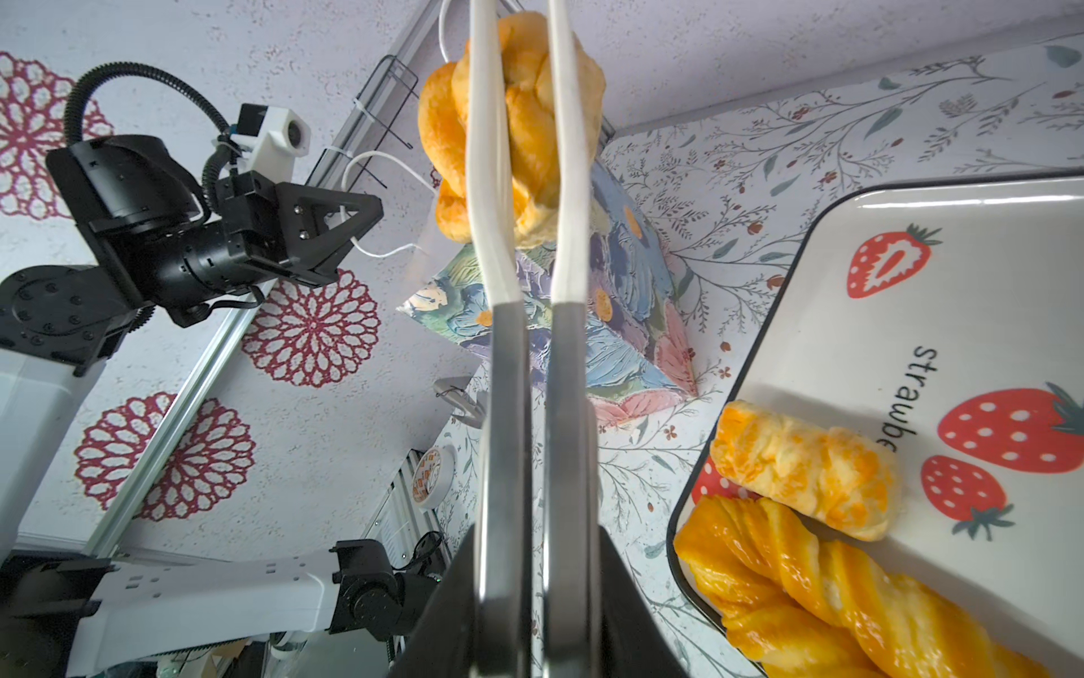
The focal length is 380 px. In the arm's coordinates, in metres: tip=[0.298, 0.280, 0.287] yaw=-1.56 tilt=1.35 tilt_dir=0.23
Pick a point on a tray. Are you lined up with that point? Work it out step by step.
Tray: pixel (969, 316)
Where the gripper would land, going straight down: (826, 645)
Offset right in the picture ≈ 0.158 m
Offset up in the picture ≈ 0.150 m
Picture right, in the arm's axes = (cos(yaw), sin(yaw)) = (cos(-1.56), sin(-1.56)) = (0.011, -1.000)
Picture up, in the arm's axes = (-sin(yaw), cos(yaw)) = (1.000, 0.011)
Move = offset right * picture right + offset up * picture up = 0.158 * (0.011, -1.000) + 0.150 * (1.000, 0.011) = (0.152, -0.156) m
Goal = tip + move = (0.298, 0.280) + (0.152, -0.156) = (0.450, 0.124) m
Length of the move = sqrt(0.152^2 + (-0.156)^2) = 0.218 m
Lined up (within 0.02 m)? 0.218 >= 0.02, so no
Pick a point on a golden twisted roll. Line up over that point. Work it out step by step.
Golden twisted roll: pixel (758, 561)
Where the gripper would land, going straight down: (826, 645)
Offset right in the picture ≈ -0.019 m
Offset up in the picture ≈ 0.042 m
Picture right, in the arm's axes = (cos(yaw), sin(yaw)) = (cos(-1.56), sin(-1.56)) = (0.011, -1.000)
Picture up, in the arm's axes = (-sin(yaw), cos(yaw)) = (1.000, 0.011)
Move = offset right * picture right + offset up * picture up = -0.019 * (0.011, -1.000) + 0.042 * (1.000, 0.011) = (0.042, 0.019) m
Goal = tip + move = (0.298, 0.280) + (0.042, 0.019) = (0.340, 0.299) m
Length of the move = sqrt(0.042^2 + 0.019^2) = 0.046 m
Lined up before the move (within 0.02 m)? 0.046 >= 0.02, so no
